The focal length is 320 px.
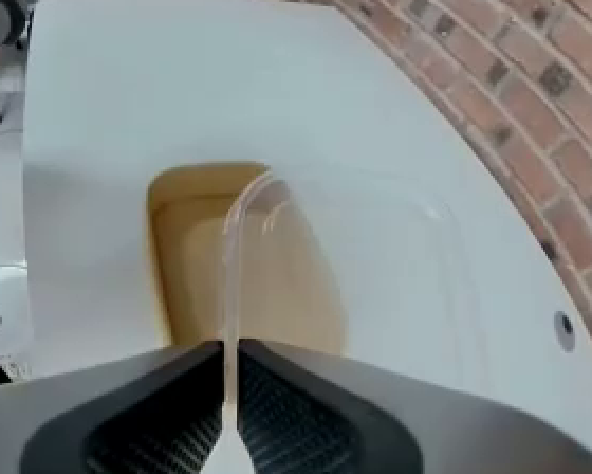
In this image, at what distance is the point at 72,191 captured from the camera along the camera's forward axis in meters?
0.234

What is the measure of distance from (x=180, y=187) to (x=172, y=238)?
0.041 meters

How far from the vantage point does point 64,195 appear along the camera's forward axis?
22.9cm

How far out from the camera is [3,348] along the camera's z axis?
0.649 m

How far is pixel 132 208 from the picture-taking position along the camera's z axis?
9.80 inches

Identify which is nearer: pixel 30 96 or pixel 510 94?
pixel 30 96

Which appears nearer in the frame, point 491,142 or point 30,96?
point 30,96

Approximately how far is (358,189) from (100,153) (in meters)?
0.274

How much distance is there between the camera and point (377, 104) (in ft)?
1.495

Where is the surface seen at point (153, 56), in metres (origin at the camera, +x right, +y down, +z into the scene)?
(-0.179, -0.231, 0.340)

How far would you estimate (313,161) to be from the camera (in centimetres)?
35.1

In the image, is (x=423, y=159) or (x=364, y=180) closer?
(x=364, y=180)

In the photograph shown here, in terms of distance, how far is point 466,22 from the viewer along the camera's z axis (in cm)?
42.6

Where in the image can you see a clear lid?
(356, 252)

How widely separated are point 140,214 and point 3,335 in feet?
2.785

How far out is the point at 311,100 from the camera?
0.403 metres

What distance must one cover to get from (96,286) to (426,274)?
31.2 centimetres

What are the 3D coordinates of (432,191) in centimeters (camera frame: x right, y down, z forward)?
(17.7, -5.5, 40.5)
